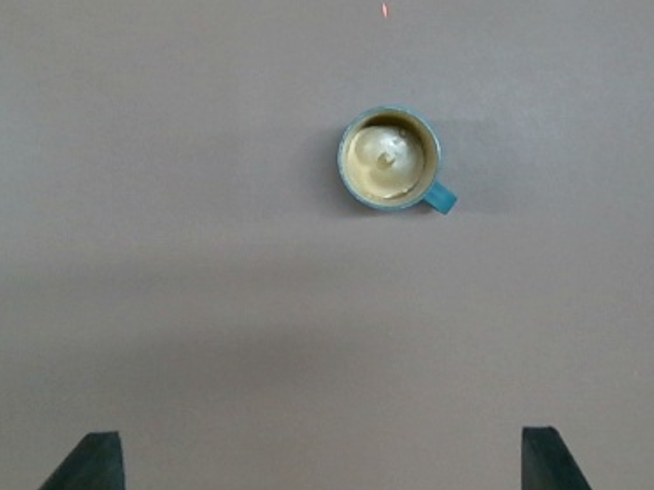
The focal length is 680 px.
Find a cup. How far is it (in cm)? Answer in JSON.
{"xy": [389, 156], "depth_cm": 62.6}
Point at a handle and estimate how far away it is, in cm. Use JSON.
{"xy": [439, 196], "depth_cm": 61.2}
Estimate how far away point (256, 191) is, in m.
0.63
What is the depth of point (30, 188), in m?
0.63
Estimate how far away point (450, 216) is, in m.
0.63
